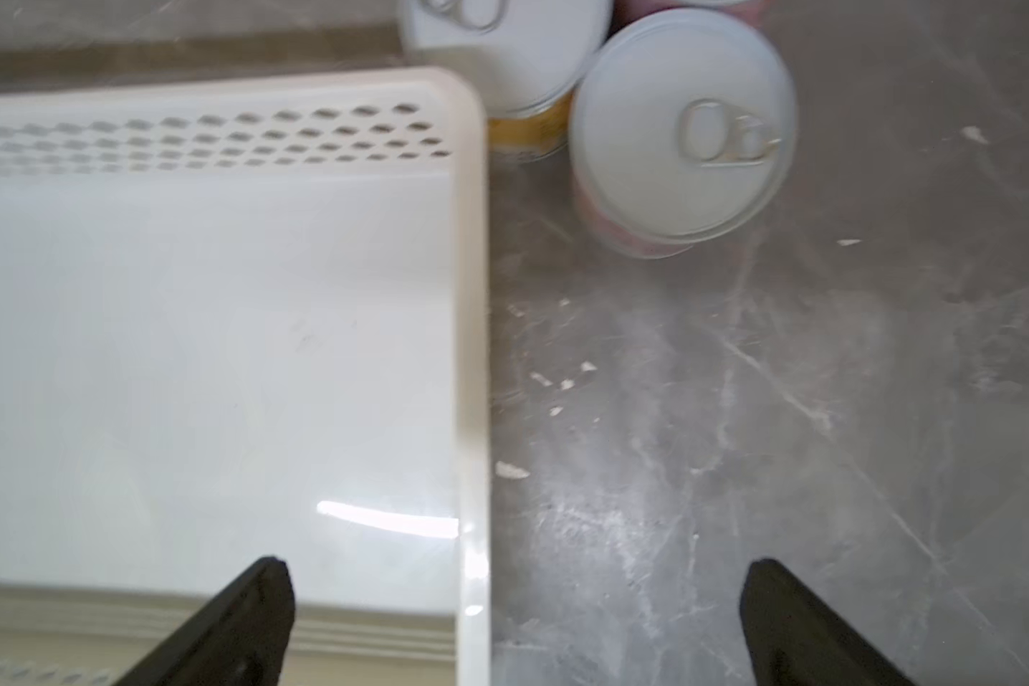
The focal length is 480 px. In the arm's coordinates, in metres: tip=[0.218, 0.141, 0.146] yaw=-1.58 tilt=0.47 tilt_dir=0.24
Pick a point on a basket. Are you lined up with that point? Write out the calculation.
Basket: at (147, 334)
Spot straight below the gripper: (545, 417)
Gap right in the picture ≈ -0.212 m
Gap up in the picture ≈ 0.036 m
Picture right, in the arm's axes = (cos(yaw), sin(yaw)) = (cos(-1.58), sin(-1.58)) = (-0.009, -1.000)
Picture up, in the arm's axes = (-sin(yaw), cos(yaw)) = (1.000, -0.009)
Move = gap right × picture right + gap up × picture up = -0.212 × (-0.009, -1.000) + 0.036 × (1.000, -0.009) = (0.038, 0.212) m
Goal = tip + move = (0.218, 0.141) + (0.038, 0.212) = (0.256, 0.353) m
Distance to move = √(0.038² + 0.212²) = 0.215 m
Lined up (within 0.02 m)? 0.215 ≥ 0.02, so no
